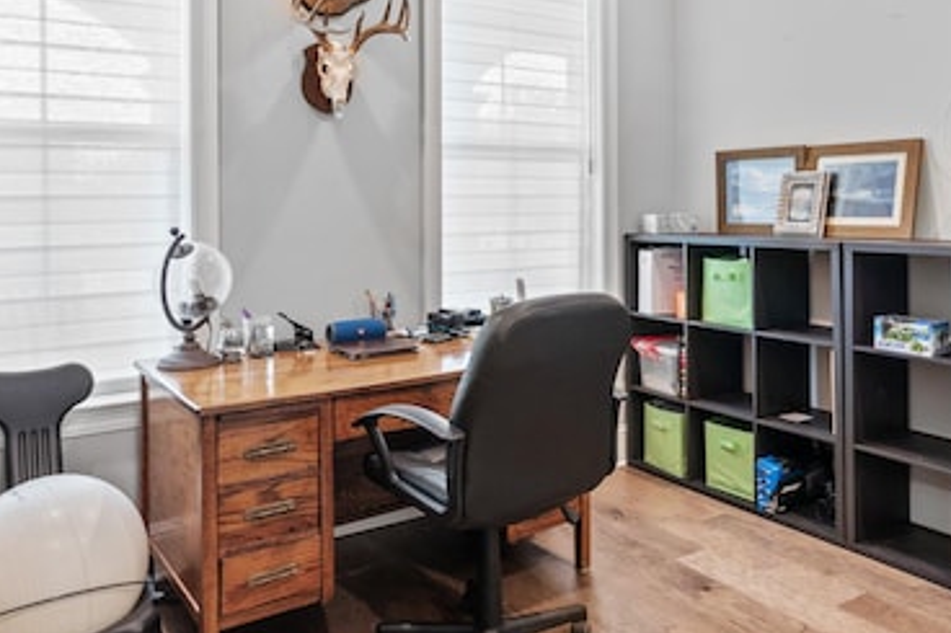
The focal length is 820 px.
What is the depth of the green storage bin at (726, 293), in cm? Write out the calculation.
Edges: (726, 256), (726, 326)
Real size ≈ 27.9 cm
Size in pixels = 326 - 256 = 70 px
Depth = focal length · real size / size in pixels = 820 · 27.9 / 70 = 326.8 cm
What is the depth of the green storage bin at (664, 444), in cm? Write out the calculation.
Edges: (664, 404), (664, 474)
Real size ≈ 30.0 cm
Size in pixels = 474 - 404 = 70 px
Depth = focal length · real size / size in pixels = 820 · 30.0 / 70 = 351.4 cm
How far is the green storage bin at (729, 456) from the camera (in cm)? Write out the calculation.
Edges: (729, 423), (729, 497)
Real size ≈ 29.5 cm
Size in pixels = 497 - 423 = 74 px
Depth = focal length · real size / size in pixels = 820 · 29.5 / 74 = 326.9 cm
